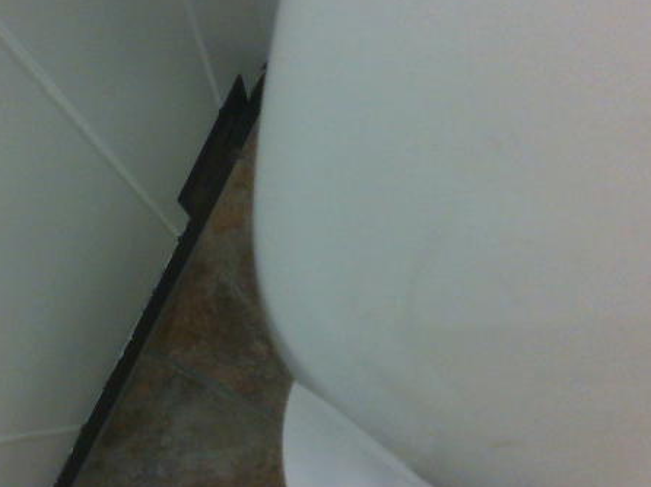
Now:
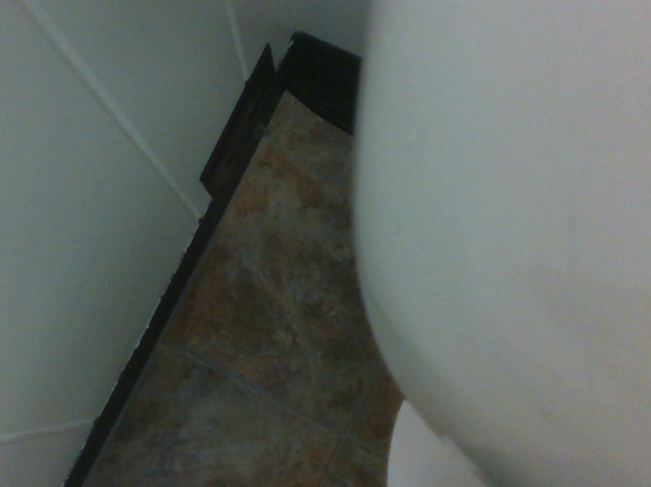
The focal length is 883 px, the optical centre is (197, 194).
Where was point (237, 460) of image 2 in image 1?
[216, 464]
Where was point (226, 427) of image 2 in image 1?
[206, 434]
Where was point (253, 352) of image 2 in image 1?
[231, 361]
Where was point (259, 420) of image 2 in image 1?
[237, 426]
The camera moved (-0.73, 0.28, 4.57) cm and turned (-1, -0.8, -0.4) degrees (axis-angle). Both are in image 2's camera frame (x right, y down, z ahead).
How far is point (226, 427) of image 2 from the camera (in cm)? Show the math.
Same point in image 1: (206, 434)
Lens distortion: small
With the camera's turn undone = (206, 434) rotated by (1, 0.8, 0.4) degrees = (217, 418)
Parallax in x = 217 - 226 = -9 px, too small to triangulate
Estimated depth: about 73.8 cm
